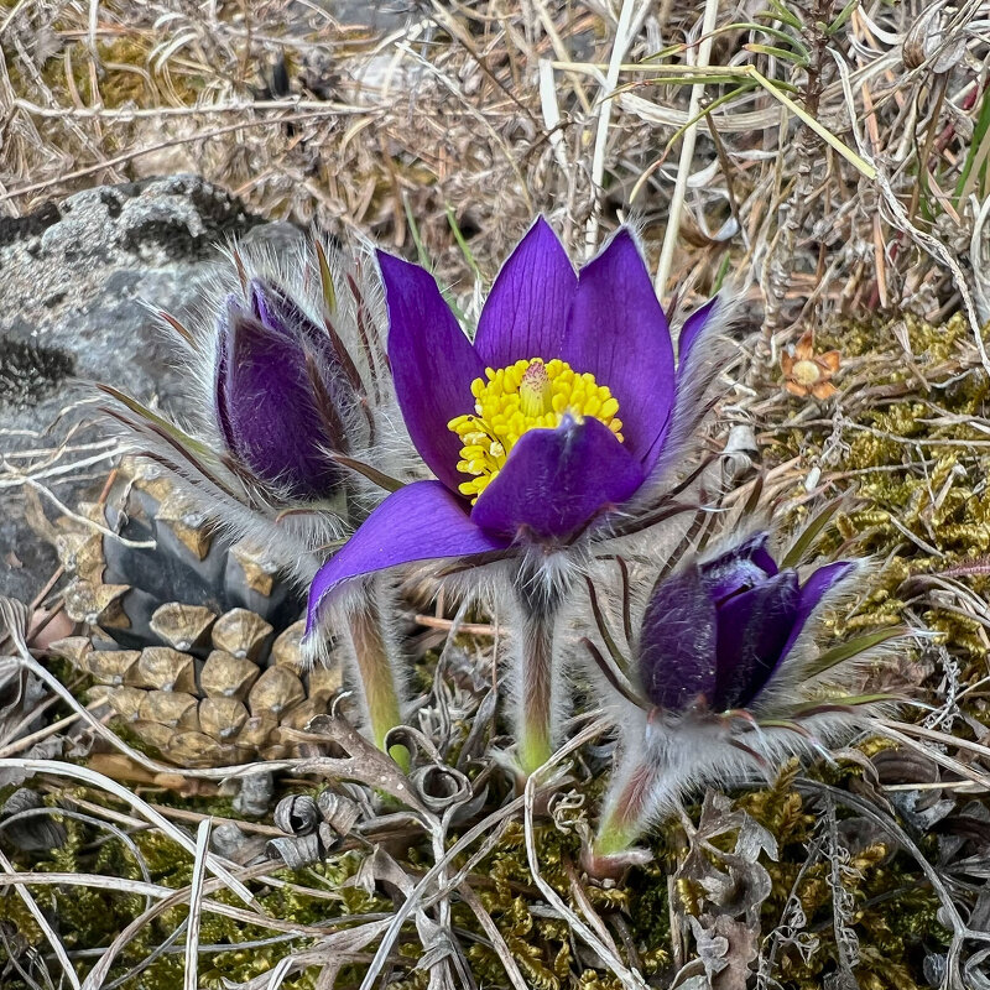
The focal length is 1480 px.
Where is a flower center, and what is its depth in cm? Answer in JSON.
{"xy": [524, 413], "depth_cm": 19.0}
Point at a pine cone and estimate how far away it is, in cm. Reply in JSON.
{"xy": [186, 629], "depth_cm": 24.6}
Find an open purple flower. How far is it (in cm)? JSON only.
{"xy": [529, 422], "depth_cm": 18.9}
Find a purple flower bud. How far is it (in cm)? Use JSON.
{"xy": [280, 391], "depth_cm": 19.4}
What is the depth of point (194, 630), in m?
0.246
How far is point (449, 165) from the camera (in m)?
0.336
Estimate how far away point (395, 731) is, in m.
0.228
